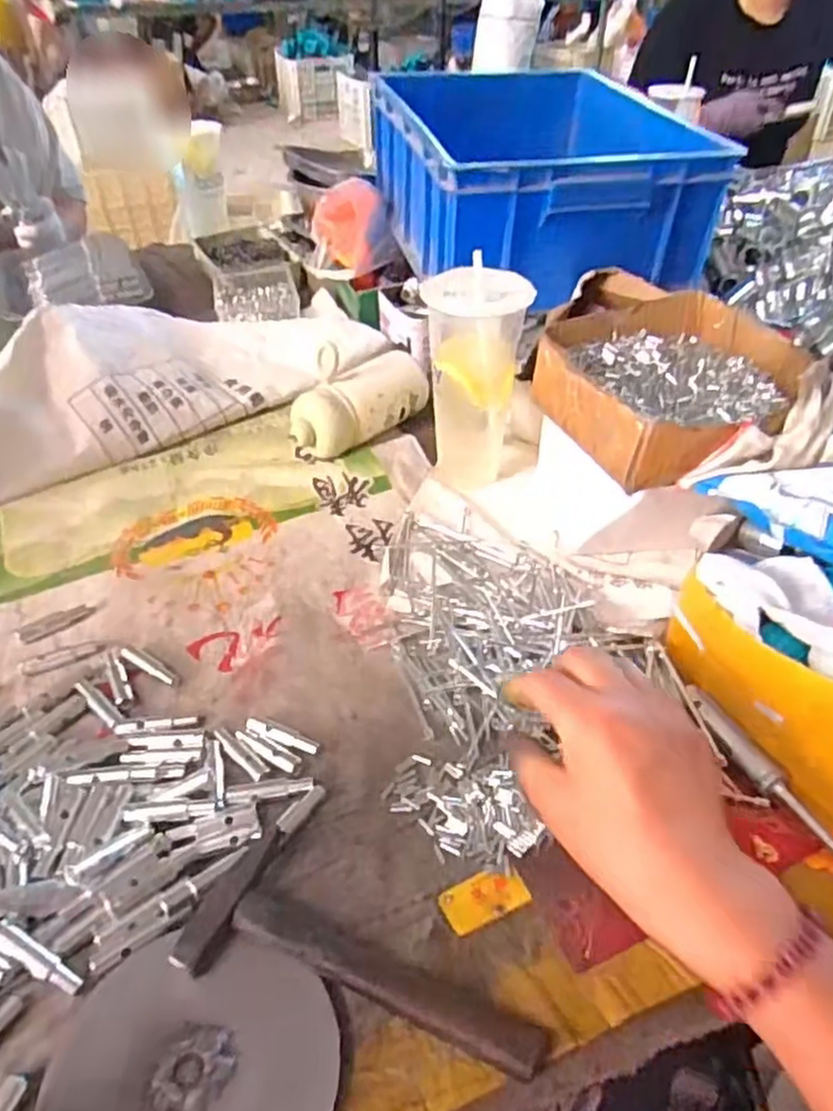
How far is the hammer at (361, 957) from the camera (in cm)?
34.8
